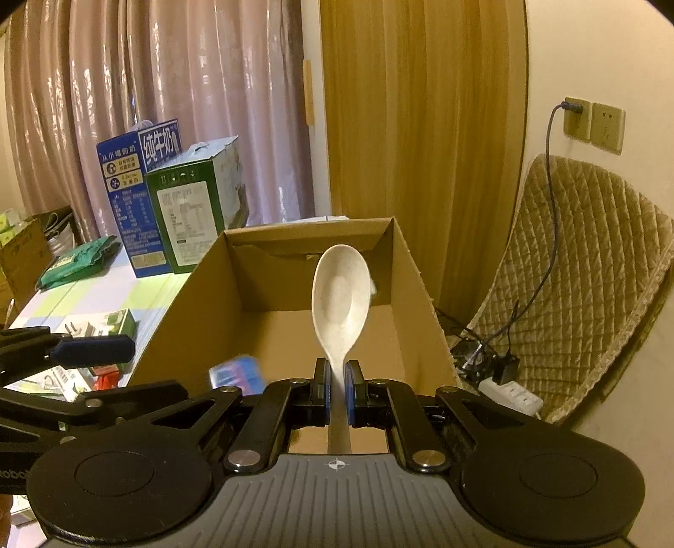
From the look of it, the spot at (108,152) is 396 mm from the camera.
Relative to the camera, the spot at (531,114) sits at a depth of 579 mm.
The distance of the spot at (531,114) from the spot at (383,315) is about 652 mm.
